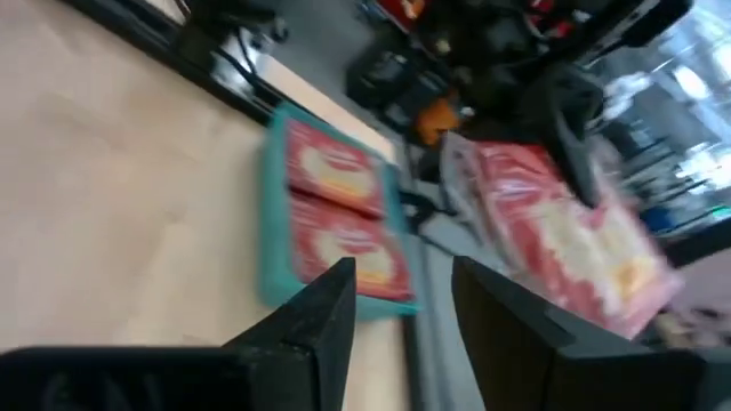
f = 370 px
distance point <291, 144> to the basket at pixel <272, 230> (inches) = 4.2
farther from camera (point <120, 215> vs the basket at pixel <272, 230>) = basket at pixel <272, 230>
depth at point <364, 207> (inches) = 17.7
point <354, 37> camera depth (inches) = 134.6
camera range to point <291, 144> (inches) = 16.6
